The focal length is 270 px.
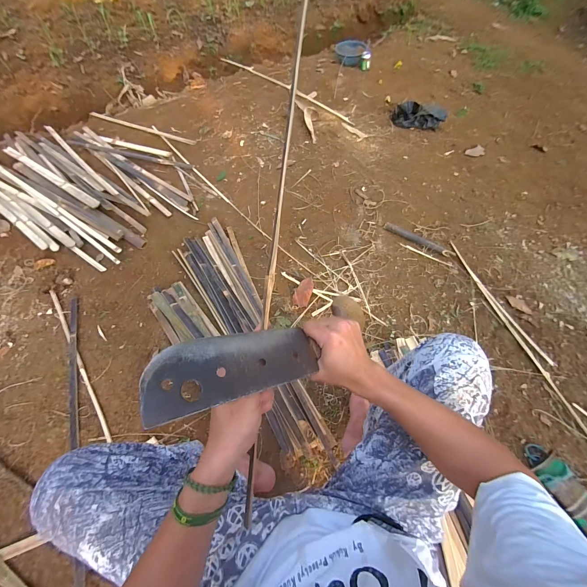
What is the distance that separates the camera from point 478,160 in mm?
1488

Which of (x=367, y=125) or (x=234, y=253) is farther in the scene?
(x=367, y=125)

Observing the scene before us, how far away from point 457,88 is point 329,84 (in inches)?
34.96

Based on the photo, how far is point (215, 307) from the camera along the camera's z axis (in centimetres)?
99.6

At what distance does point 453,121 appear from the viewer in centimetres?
165.3

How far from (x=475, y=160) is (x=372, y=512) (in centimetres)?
176.8

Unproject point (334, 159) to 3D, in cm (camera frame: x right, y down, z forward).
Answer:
(23.0, -74.6, 147.7)

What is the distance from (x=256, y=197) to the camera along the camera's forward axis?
4.330ft

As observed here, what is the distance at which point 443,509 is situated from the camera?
41.6 cm

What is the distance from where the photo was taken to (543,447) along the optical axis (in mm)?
795

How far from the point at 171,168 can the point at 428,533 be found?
168.3 centimetres

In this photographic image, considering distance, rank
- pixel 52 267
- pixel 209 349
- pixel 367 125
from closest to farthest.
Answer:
1. pixel 209 349
2. pixel 52 267
3. pixel 367 125

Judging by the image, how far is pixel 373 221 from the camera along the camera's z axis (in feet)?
4.14

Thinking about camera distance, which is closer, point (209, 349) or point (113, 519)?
point (209, 349)

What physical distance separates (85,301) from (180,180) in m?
0.74

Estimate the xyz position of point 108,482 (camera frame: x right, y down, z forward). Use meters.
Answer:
(-0.306, 0.314, 0.440)

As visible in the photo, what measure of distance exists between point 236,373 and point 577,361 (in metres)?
1.26

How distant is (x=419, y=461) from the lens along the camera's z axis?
1.363ft

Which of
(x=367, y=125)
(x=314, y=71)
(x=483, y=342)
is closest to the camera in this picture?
(x=483, y=342)

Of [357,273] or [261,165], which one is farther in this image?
[261,165]

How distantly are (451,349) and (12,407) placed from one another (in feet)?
4.08

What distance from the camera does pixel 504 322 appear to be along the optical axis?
1.01 meters

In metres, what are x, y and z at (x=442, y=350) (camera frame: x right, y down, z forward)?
(0.246, 0.095, 0.440)
